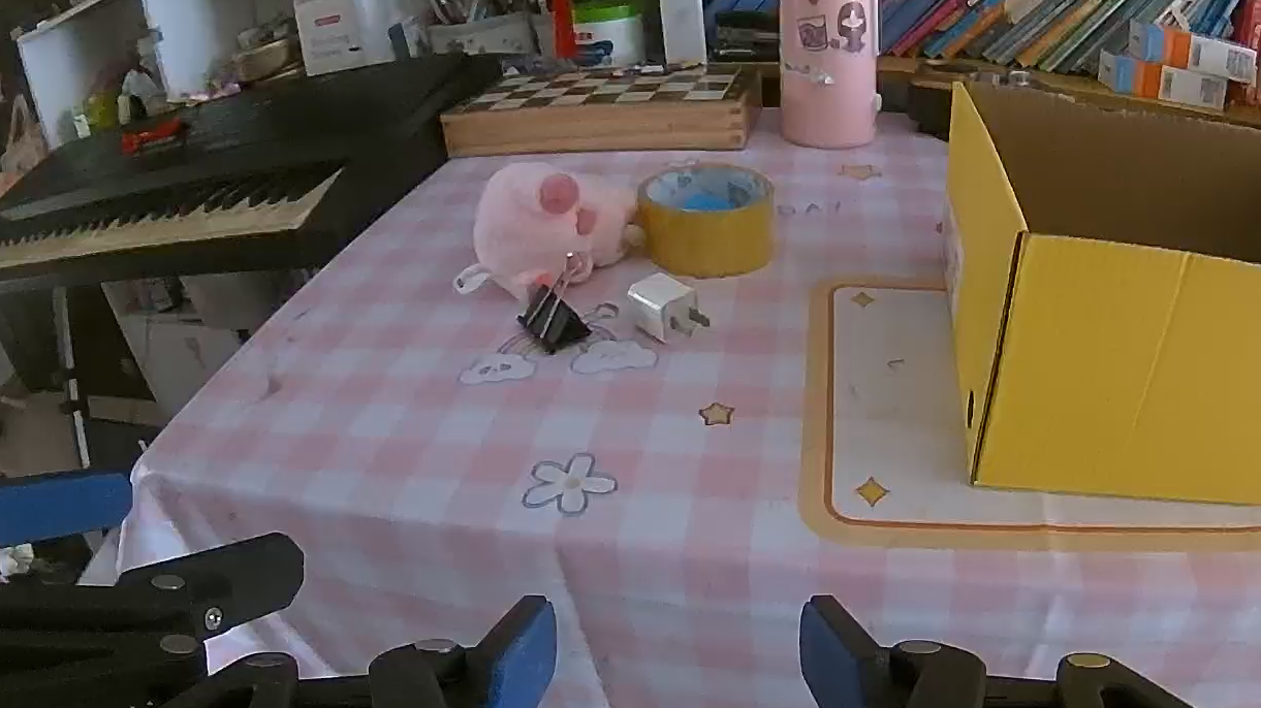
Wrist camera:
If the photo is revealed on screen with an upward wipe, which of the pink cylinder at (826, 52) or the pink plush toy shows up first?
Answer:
the pink plush toy
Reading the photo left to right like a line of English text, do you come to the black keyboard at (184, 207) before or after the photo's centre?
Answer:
before
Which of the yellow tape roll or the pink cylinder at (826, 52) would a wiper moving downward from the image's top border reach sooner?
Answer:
the pink cylinder
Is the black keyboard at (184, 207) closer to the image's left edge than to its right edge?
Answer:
yes
